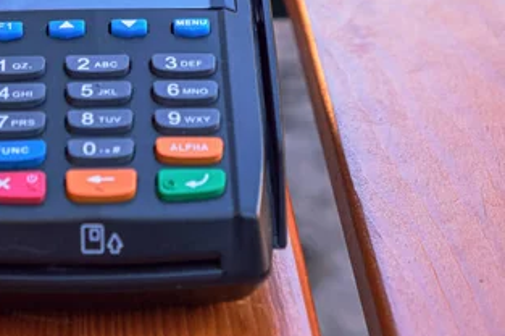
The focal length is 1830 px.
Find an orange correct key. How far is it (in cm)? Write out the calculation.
Position in the image: (100, 184)
Endpoints: (66, 186), (136, 184)
Size in the image = sqrt((136 - 66)^2 + (186 - 184)^2) = 70 px
Real size ≈ 1.6 cm
Depth = focal length * real size / size in the image = 1830 * 1.6 / 70 = 41.8 cm
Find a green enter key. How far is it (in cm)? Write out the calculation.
Position in the image: (191, 184)
Endpoints: (158, 186), (226, 181)
Size in the image = sqrt((226 - 158)^2 + (186 - 181)^2) = 68 px
Real size ≈ 1.6 cm
Depth = focal length * real size / size in the image = 1830 * 1.6 / 68 = 43.1 cm
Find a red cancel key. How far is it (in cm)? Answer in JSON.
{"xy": [12, 188], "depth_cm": 43.3}
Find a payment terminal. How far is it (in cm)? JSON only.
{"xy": [97, 104], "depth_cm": 45.1}
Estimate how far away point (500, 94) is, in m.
0.512
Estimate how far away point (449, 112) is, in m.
0.504
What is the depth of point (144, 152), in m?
0.443
